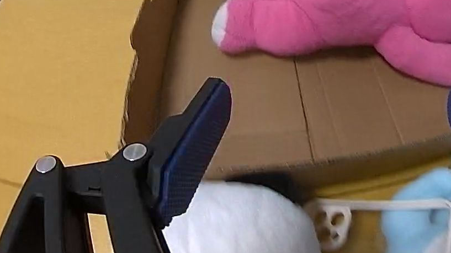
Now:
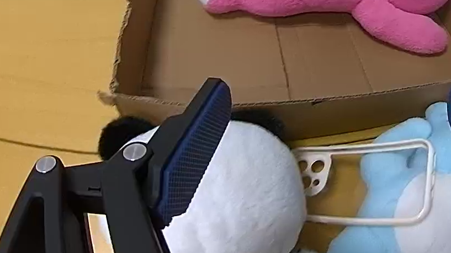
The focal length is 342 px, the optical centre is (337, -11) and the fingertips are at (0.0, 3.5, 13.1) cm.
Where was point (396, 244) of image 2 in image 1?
out of view
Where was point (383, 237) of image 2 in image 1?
out of view
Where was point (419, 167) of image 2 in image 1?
[441, 225]
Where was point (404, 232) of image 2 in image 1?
out of view
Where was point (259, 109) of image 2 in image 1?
[275, 168]
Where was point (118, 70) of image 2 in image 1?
[126, 128]
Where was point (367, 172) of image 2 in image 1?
[388, 228]
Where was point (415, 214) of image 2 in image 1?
out of view
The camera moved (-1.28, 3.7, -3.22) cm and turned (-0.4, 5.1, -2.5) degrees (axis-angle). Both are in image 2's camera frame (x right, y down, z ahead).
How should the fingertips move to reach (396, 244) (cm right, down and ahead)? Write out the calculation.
In image 1: out of view, so can't triangulate
Depth by eye ≈ 19.3 cm
Right of the camera ≈ 4.3 cm
Down from the camera ≈ 18.5 cm
Offset = (right, down, depth) − fingertips = (4.3, 18.5, 19.3) − (0.0, 3.5, 13.1) = (4.3, 15.0, 6.2) cm
Would the fingertips close on that exact spot? no
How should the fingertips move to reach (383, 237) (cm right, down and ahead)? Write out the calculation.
In image 1: out of view, so can't triangulate
Depth by eye ≈ 20.4 cm
Right of the camera ≈ 3.5 cm
Down from the camera ≈ 18.6 cm
Offset = (right, down, depth) − fingertips = (3.5, 18.6, 20.4) − (0.0, 3.5, 13.1) = (3.5, 15.1, 7.3) cm
Would the fingertips close on that exact spot? no
